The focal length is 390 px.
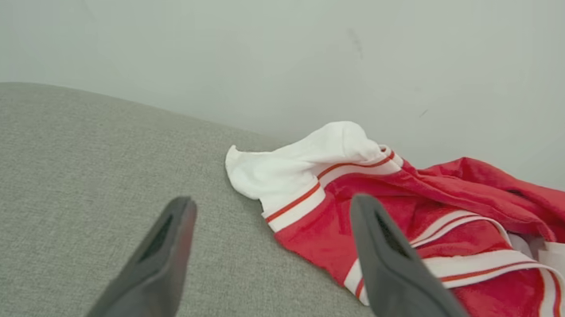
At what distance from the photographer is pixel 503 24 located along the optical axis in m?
0.621

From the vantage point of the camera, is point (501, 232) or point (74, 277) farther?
point (501, 232)

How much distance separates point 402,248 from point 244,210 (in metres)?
0.199

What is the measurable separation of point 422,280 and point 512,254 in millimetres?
215

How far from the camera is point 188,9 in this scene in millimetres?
589

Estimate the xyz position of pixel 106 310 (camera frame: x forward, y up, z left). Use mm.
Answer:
(67, -27, 32)

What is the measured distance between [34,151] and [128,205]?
0.096 m

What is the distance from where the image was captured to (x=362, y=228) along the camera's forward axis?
95 mm

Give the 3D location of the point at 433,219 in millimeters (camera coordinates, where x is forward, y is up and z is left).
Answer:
(280, -44, -107)

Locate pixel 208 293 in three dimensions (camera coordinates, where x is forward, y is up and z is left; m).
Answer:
(0.206, -0.073, 0.040)

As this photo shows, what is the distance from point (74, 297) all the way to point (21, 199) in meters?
0.088

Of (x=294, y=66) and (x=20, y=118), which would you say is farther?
(x=294, y=66)

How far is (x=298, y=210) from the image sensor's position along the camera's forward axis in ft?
0.870

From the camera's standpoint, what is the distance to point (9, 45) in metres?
0.608

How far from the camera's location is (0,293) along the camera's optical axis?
0.176 m

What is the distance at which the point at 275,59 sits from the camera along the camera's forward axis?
24.62 inches

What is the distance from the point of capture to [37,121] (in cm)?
31.9

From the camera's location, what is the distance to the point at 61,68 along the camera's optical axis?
0.625m

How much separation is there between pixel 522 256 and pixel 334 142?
14.3cm

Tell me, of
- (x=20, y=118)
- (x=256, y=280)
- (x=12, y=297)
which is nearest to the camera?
(x=12, y=297)

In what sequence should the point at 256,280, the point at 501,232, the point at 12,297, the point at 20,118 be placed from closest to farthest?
the point at 12,297 < the point at 256,280 < the point at 501,232 < the point at 20,118

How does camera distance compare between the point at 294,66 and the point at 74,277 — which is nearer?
the point at 74,277

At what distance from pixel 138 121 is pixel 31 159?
111 mm
